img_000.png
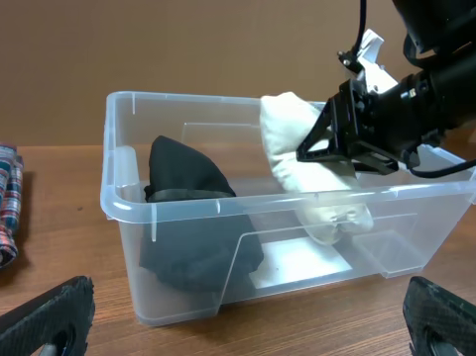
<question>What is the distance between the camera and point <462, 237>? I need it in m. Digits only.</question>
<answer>0.470</answer>
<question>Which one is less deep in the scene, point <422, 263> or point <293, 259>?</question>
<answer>point <293, 259></answer>
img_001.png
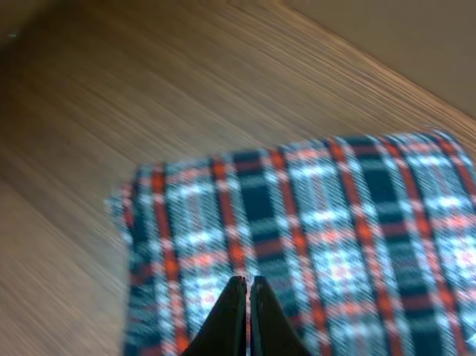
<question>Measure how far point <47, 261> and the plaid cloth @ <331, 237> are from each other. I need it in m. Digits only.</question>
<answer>0.206</answer>
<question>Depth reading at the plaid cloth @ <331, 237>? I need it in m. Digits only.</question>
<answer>0.194</answer>
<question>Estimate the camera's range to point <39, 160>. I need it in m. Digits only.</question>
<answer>0.268</answer>
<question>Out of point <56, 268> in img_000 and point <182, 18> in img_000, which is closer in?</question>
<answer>point <56, 268> in img_000</answer>
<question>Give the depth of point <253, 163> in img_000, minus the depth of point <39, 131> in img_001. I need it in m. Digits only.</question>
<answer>0.240</answer>
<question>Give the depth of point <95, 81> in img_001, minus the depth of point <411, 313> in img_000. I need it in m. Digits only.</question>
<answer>0.200</answer>
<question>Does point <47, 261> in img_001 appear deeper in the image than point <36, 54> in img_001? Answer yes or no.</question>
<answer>no</answer>
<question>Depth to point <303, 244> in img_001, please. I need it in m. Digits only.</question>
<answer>0.194</answer>
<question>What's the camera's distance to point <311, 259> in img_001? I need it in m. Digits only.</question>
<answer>0.191</answer>
